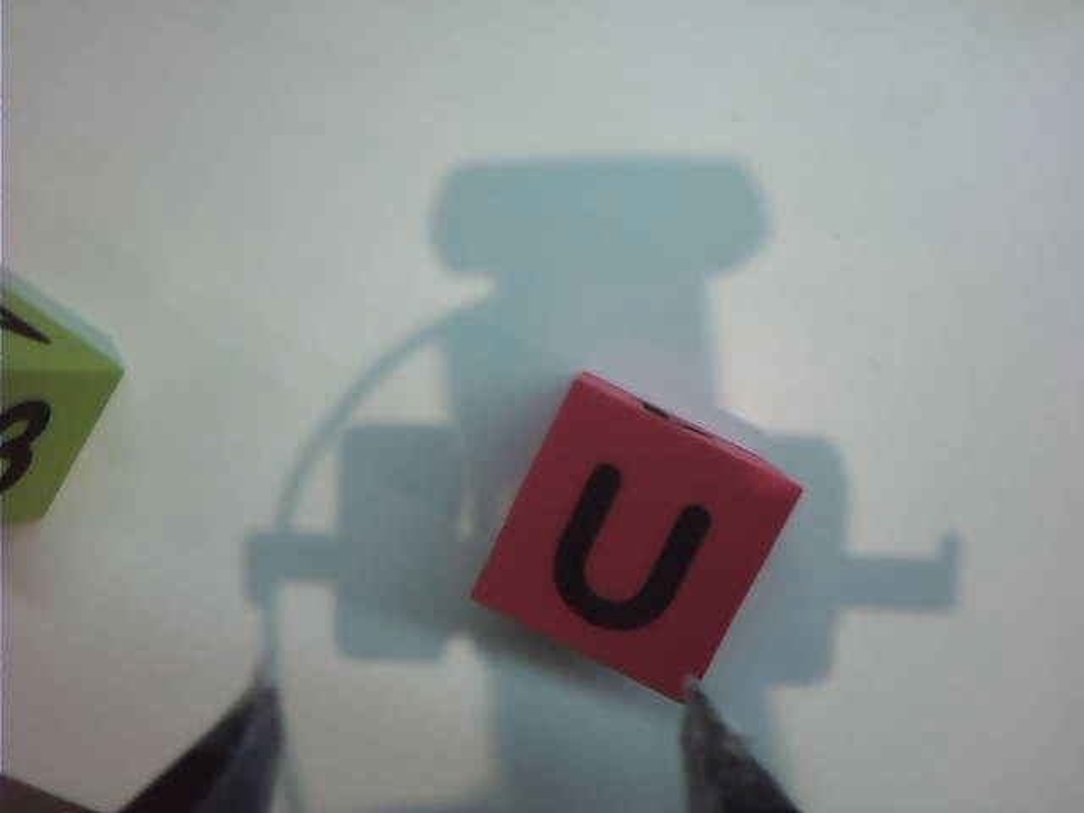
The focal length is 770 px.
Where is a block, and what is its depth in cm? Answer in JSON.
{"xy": [636, 534], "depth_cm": 15.7}
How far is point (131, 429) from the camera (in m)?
0.223
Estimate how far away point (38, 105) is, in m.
0.223
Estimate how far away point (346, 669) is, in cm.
21.9
